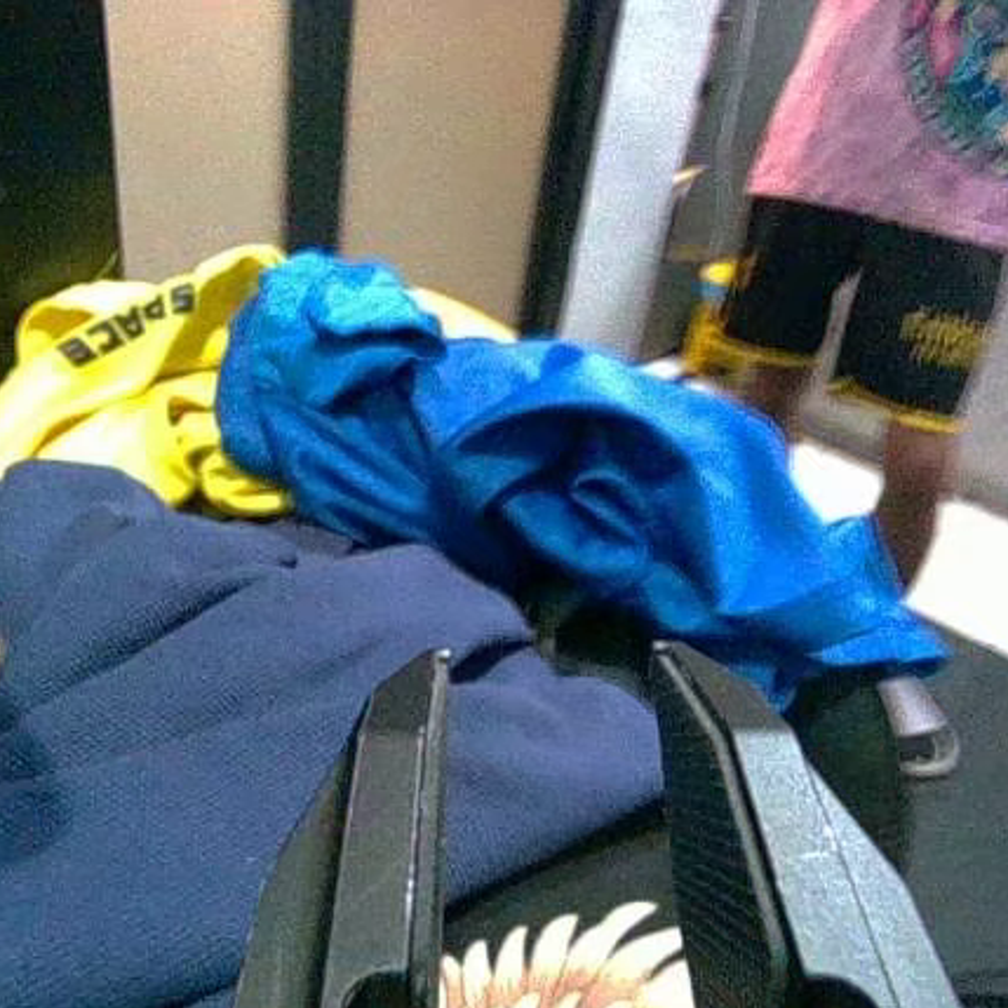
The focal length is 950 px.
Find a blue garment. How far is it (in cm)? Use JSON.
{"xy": [565, 482], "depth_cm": 33.6}
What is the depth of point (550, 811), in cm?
19.6
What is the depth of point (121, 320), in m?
0.422
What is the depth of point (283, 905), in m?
0.071
